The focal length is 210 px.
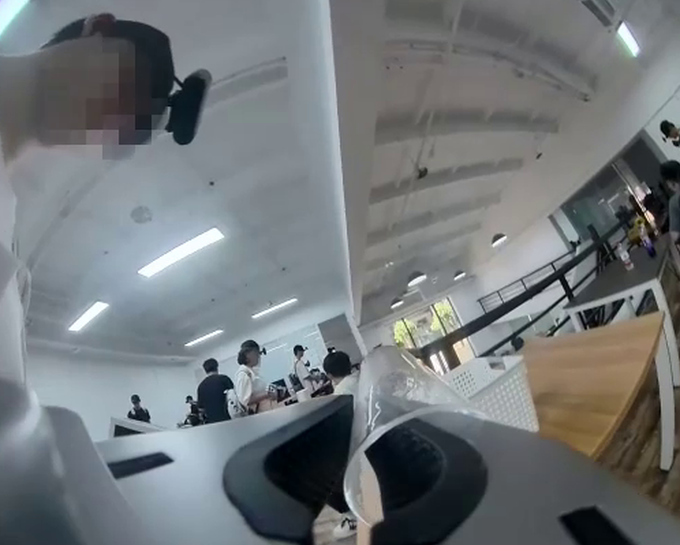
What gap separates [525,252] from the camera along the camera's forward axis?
466.7 centimetres

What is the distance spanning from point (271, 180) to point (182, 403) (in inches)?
226.44

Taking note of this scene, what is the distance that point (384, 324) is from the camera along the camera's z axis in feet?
22.096

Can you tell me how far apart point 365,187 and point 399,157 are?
234.6 centimetres

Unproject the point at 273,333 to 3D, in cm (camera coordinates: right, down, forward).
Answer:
(-183.2, 165.0, 539.3)

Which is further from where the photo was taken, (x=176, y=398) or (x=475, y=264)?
(x=475, y=264)

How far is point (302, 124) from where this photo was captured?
7.079ft

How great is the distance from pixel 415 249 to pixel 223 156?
17.921ft

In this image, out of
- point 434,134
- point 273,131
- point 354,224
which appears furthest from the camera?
point 434,134

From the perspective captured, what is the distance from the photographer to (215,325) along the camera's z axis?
5.311 metres

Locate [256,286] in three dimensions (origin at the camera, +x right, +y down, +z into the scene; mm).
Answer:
(-2103, 316, 5018)

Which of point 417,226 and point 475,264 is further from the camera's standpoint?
point 475,264

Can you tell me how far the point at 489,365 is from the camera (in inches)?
19.51

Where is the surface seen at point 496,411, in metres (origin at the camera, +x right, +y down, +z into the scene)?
(0.340, 0.301, 0.317)

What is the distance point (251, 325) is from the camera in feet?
17.748

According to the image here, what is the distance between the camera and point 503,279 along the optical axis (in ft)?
17.750

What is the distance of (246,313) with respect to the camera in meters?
5.765

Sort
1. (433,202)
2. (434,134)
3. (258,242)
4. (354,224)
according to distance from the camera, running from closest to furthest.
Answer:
1. (354,224)
2. (434,134)
3. (258,242)
4. (433,202)

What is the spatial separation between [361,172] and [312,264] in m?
3.978

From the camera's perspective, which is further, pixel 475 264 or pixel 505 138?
pixel 475 264

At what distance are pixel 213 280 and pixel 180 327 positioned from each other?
2.249 m

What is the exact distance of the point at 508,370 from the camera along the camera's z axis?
1.141ft

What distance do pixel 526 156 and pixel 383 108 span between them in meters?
4.511
